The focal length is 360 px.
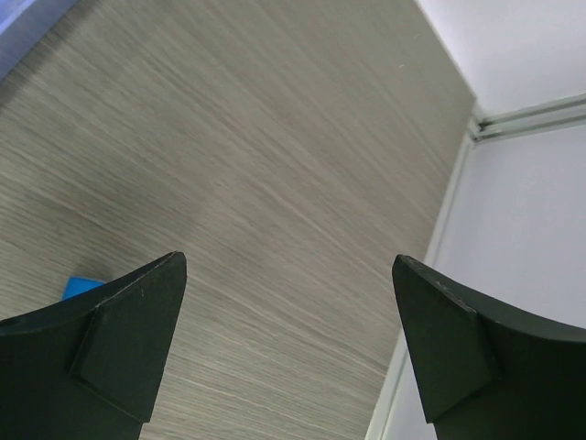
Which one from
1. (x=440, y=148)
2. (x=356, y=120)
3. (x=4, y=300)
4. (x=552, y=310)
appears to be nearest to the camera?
(x=4, y=300)

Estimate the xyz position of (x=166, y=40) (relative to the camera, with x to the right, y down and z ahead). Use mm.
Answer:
(-90, -125, 250)

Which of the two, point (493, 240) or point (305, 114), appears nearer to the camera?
point (305, 114)

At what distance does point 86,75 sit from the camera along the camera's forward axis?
0.219 m

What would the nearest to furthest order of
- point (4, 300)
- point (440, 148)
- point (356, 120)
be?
point (4, 300)
point (356, 120)
point (440, 148)

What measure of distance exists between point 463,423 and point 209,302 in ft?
0.672

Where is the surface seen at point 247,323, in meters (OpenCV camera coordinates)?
(-0.037, 0.082, 0.283)

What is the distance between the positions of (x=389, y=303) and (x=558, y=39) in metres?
0.378

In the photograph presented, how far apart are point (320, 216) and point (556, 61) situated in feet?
1.267

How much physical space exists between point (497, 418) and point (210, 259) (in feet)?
0.715

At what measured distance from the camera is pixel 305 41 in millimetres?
327

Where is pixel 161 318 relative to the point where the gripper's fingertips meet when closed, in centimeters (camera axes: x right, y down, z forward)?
(-4.3, 1.6, -2.5)

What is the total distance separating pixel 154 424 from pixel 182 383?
3.0 cm

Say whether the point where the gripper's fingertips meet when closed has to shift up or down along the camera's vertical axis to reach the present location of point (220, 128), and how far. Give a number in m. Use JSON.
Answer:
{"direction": "up", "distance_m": 0.087}

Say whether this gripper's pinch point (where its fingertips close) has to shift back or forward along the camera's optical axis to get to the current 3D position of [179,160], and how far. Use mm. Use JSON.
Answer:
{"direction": "forward", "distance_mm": 104}

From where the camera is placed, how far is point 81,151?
0.711 feet

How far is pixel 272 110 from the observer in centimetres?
30.3

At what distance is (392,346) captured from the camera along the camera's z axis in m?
0.390

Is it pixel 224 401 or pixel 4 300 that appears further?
pixel 224 401

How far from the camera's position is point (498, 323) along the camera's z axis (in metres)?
0.076

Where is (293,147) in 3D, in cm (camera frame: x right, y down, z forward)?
(-0.1, -6.4, 31.5)

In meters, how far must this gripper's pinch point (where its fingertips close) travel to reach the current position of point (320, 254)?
0.184

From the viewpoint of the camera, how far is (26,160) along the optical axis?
200mm

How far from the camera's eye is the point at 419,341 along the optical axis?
0.118 metres

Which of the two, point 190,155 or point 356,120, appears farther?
point 356,120

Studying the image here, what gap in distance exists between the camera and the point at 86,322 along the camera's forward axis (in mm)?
80

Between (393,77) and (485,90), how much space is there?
8.45 inches
